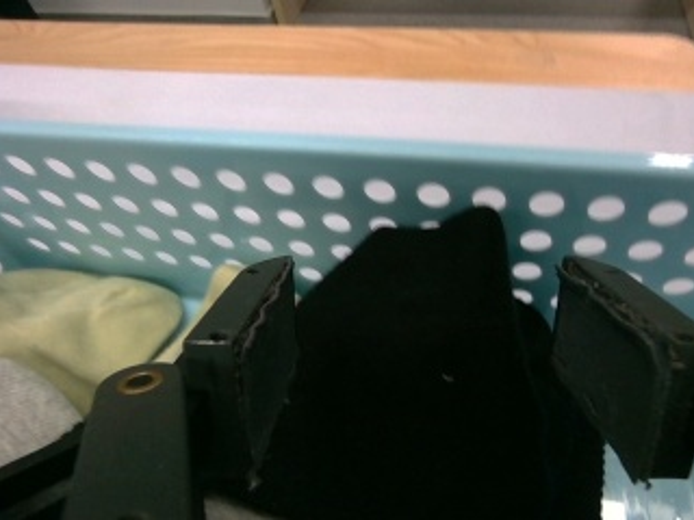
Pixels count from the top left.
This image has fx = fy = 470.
depth from camera for the spot at pixel (541,237)
1: 13.1 cm
2: 7.6 cm
3: 4.4 cm
4: 22.6 cm
Answer:
1
At what distance from the camera does the spot at pixel (131,362) appear?
1: 17.2 cm
2: 35.4 cm
3: 8.3 cm
Answer:
1
Camera distance of the spot at pixel (53,436)?
1: 10.1 cm
2: 30.9 cm
3: 21.3 cm
4: 14.7 cm
Answer:
4
between the spot at pixel (471,196) and the spot at pixel (189,228) which is further from camera
1: the spot at pixel (471,196)
2: the spot at pixel (189,228)
Answer:
2
depth of the spot at pixel (658,269)
1: 4.2 cm
2: 12.9 cm
3: 7.4 cm
Answer:
2
The spot at pixel (584,241) — depth?
1: 12.8 cm
2: 1.3 cm
3: 5.9 cm
4: 2.7 cm
Answer:
1
